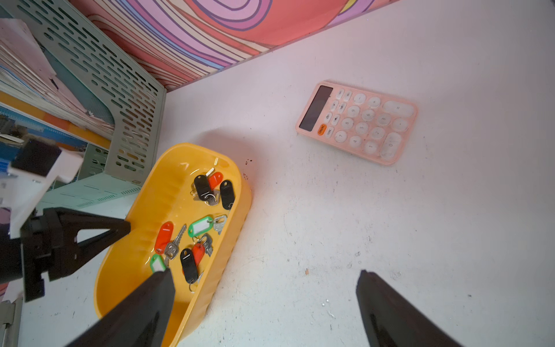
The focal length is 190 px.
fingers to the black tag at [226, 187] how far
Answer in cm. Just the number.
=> 24.2
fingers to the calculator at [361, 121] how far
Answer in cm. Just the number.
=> 24.1
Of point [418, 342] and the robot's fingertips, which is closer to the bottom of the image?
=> point [418, 342]
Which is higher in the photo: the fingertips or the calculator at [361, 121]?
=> the calculator at [361, 121]
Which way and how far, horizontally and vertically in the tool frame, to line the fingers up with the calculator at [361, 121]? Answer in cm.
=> 12.5 to the right; 2.9 up
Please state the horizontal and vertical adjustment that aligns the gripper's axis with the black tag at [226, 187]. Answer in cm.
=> 7.2 to the left; 7.7 down
